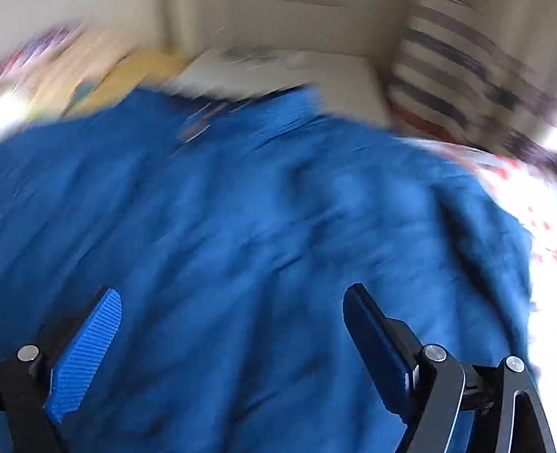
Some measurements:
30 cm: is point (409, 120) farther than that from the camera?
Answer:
Yes
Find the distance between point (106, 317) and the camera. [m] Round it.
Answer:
Looks like 0.09 m.
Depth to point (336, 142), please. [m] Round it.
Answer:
0.24 m from the camera.
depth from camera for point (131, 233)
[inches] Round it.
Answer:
7 in or so.
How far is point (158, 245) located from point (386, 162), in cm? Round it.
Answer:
I'd say 17 cm.
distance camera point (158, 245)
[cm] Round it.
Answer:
Roughly 17 cm.
